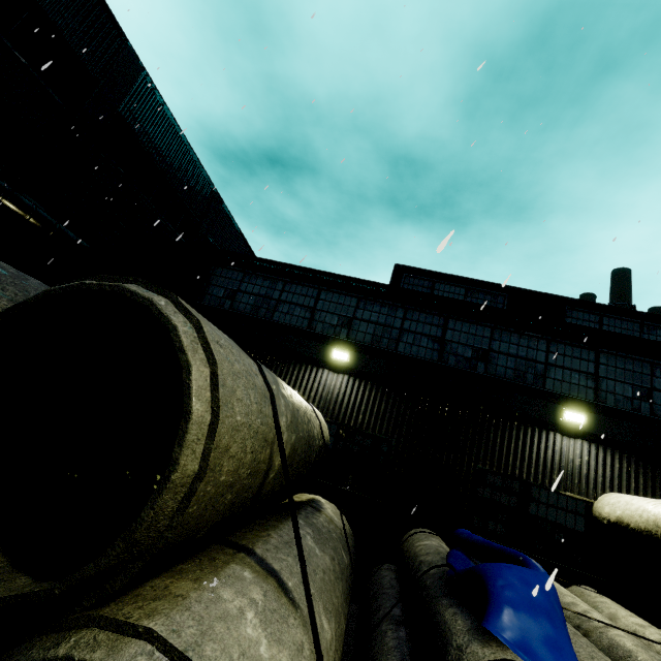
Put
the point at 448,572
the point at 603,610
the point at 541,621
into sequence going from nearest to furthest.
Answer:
1. the point at 541,621
2. the point at 448,572
3. the point at 603,610

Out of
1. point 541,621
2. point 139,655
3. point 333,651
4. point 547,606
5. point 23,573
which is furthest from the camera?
point 547,606

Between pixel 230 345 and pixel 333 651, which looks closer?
pixel 230 345

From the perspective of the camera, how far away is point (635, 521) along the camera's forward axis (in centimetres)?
625

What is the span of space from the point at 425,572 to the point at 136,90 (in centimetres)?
1937

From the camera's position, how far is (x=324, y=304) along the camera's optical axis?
10195 mm

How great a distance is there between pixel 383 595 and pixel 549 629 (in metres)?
3.50

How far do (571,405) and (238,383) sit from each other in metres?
9.02

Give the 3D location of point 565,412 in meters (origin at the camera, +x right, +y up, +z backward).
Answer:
(5.73, -2.00, -8.05)

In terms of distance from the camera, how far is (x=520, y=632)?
292 cm

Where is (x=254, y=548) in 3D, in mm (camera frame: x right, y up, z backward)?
(-696, -2002, -3029)

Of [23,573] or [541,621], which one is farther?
[541,621]

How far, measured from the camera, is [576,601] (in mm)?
5363

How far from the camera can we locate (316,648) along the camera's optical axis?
2.42 metres

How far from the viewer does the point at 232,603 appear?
2129 mm

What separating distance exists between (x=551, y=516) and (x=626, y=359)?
4503 mm

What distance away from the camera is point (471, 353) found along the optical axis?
9.13 meters

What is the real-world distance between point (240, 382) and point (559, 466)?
8.62 meters

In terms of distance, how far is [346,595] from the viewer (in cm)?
419

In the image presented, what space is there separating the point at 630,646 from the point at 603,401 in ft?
18.7

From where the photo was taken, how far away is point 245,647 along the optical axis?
1869 mm

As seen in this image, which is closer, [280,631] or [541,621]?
[280,631]

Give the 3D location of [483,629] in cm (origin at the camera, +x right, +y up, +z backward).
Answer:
(149, -290, -321)
